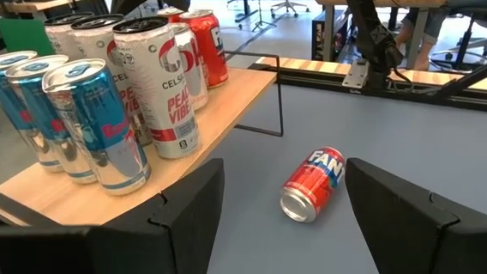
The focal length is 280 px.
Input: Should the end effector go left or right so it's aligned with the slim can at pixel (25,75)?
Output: left
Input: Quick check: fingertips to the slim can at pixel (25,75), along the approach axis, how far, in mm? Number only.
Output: 135
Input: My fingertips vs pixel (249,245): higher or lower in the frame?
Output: higher
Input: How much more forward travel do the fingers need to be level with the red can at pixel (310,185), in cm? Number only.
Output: 24.2
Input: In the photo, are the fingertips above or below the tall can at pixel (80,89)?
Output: below
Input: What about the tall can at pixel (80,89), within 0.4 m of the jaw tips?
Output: yes
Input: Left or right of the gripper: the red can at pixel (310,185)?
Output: right
